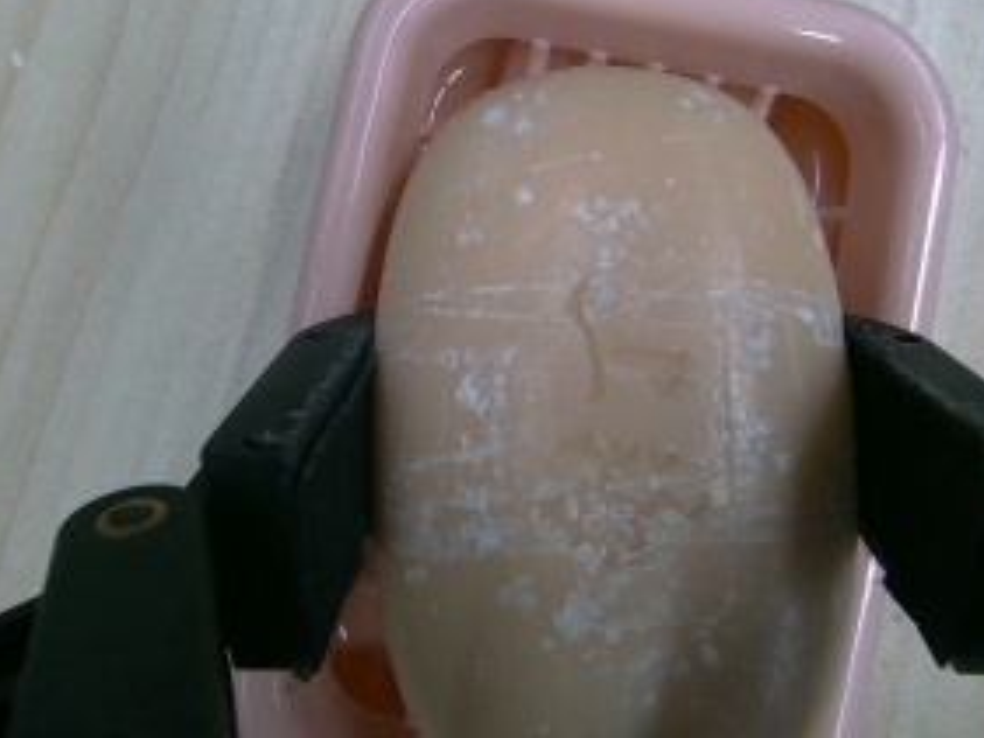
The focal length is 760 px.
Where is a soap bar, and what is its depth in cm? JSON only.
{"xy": [614, 512], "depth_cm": 7.2}
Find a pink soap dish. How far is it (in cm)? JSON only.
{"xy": [502, 8], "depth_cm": 10.8}
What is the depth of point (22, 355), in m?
0.13
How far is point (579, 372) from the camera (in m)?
0.07
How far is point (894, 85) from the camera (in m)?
0.10
